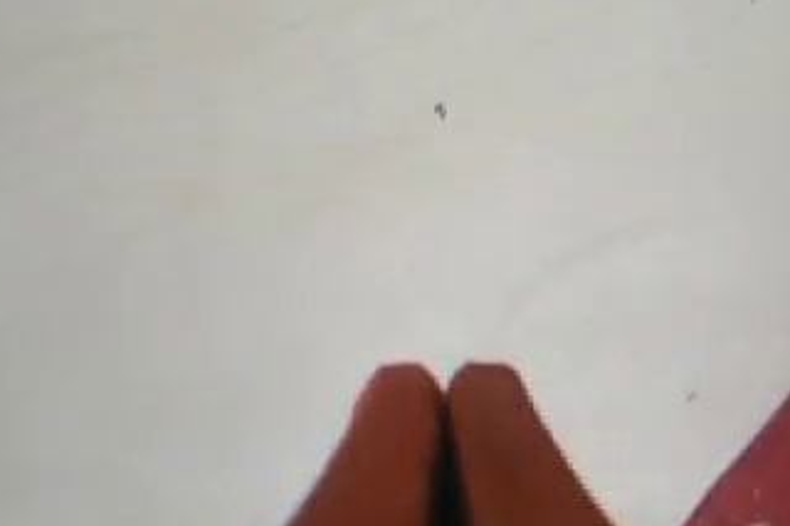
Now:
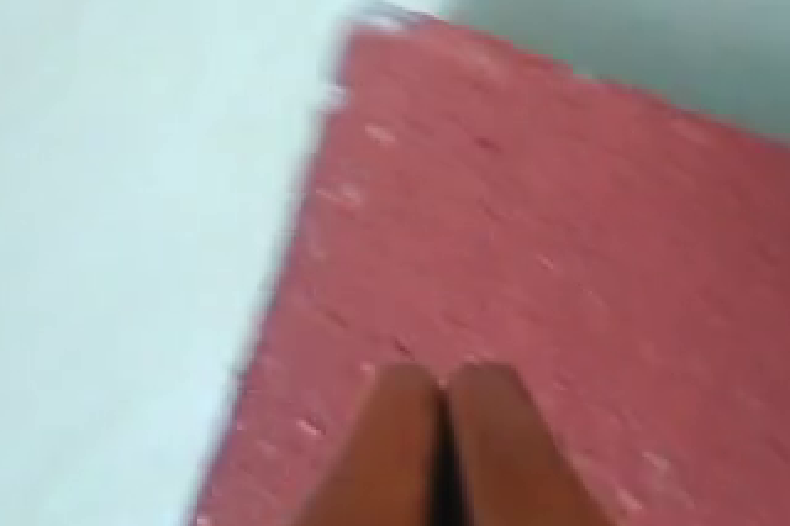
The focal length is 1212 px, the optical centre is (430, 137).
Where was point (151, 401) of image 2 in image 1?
[678, 208]
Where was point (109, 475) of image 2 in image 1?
[612, 277]
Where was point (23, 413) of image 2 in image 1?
[525, 185]
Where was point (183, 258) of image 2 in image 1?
[752, 51]
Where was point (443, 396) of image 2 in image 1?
on the gripper
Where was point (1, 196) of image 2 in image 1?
out of view
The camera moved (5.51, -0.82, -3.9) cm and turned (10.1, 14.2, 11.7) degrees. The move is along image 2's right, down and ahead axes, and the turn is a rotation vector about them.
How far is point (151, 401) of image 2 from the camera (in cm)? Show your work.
Match in image 1: (678, 208)
Lens distortion: small
Without the rotation = (678, 208) rotated by (-10.1, -14.2, -11.7) degrees = (409, 401)
Shift in x = 409 − 151 = 258 px
Pixels from centre = 409 − 430 = -21 px
Depth = (focal length × move right − pixels from centre × move ahead) / shift = (1212 × 5.51 − (-21) × (-3.9)) / 258 = (6678.12 − 81.9) / 258 = 6596.22 / 258 = 25.6 cm
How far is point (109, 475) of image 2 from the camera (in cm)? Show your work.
Match in image 1: (612, 277)
Lens distortion: small
Without the rotation = (612, 277) rotated by (-10.1, -14.2, -11.7) degrees = (360, 487)
Shift in x = 360 − 109 = 251 px
Pixels from centre = 360 − 430 = -70 px
Depth = (focal length × move right − pixels from centre × move ahead) / shift = (1212 × 5.51 − (-70) × (-3.9)) / 251 = (6678.12 − 273) / 251 = 6405.12 / 251 = 25.5 cm
